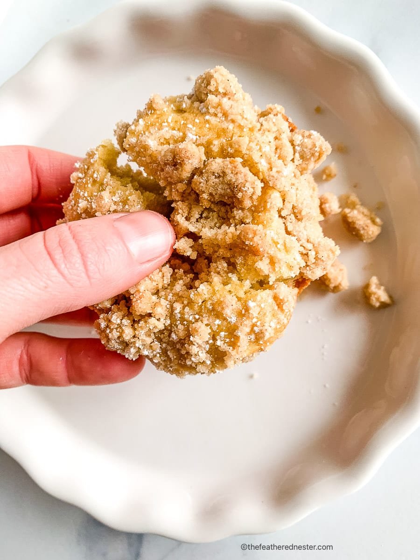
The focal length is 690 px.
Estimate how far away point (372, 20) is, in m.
0.218
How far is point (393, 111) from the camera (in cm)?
19.7
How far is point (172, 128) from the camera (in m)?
0.160
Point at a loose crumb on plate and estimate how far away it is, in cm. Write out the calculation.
Pixel: (359, 219)
Edges: (341, 196), (374, 239)
Size in pixels = sqrt((374 - 341)^2 + (239 - 196)^2) = 54 px
Actual size ≈ 1.6 cm
Depth = focal length * actual size / size in pixels = 690 * 1.6 / 54 = 20.4 cm
